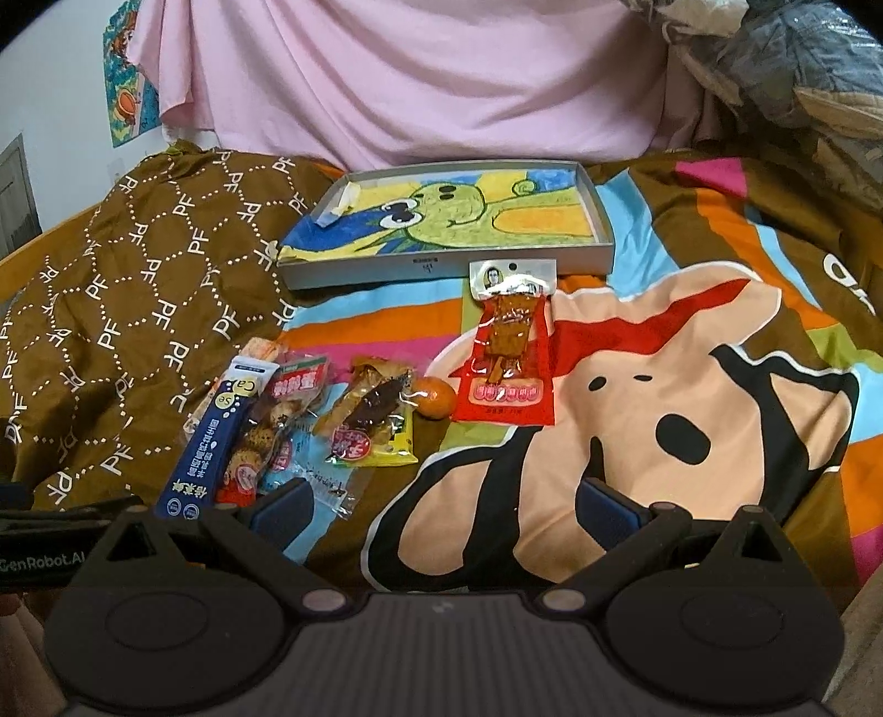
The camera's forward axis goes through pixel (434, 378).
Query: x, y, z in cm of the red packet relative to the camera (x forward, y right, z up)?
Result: (33.8, 5.6, 2.0)
